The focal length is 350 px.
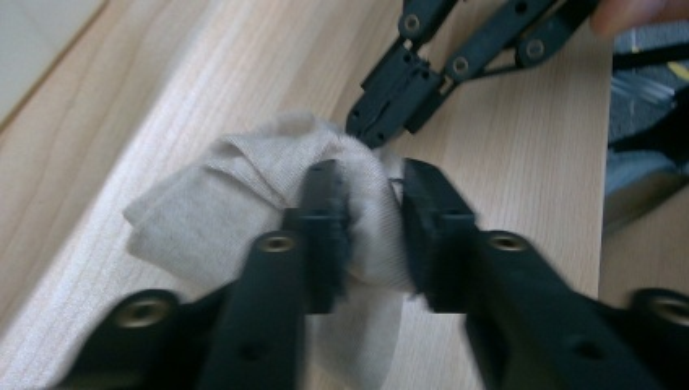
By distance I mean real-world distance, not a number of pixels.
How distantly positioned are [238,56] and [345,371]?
5.42 inches

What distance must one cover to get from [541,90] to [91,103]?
211mm

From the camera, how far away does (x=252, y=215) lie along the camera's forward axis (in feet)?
0.34

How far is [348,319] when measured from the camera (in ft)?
0.33

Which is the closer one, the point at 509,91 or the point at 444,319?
the point at 444,319

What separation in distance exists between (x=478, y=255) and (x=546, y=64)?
0.559 ft

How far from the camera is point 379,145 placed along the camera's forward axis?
135 mm

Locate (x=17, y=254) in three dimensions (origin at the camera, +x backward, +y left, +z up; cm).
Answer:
(-11.9, 11.2, -2.0)

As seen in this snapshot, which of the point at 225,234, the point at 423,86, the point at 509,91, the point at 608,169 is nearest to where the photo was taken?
the point at 225,234

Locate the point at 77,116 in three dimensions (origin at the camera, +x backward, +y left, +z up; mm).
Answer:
(-138, 106, 31)

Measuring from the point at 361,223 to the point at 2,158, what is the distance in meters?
0.14

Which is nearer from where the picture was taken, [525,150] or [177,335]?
[177,335]

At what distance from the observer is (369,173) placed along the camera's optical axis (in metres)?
0.11

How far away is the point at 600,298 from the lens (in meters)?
0.16

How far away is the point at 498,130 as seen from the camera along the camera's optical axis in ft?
0.56

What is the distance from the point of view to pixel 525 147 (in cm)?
17.1

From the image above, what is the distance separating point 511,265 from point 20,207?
0.16 m

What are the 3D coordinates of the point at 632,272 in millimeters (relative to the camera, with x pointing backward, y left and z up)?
(-172, -142, -38)

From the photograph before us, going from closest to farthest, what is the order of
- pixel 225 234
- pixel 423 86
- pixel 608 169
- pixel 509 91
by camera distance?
pixel 225 234, pixel 423 86, pixel 509 91, pixel 608 169

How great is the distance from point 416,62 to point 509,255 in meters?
0.08

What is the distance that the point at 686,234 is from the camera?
177mm

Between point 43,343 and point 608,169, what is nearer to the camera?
point 43,343

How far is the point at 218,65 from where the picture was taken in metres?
0.16
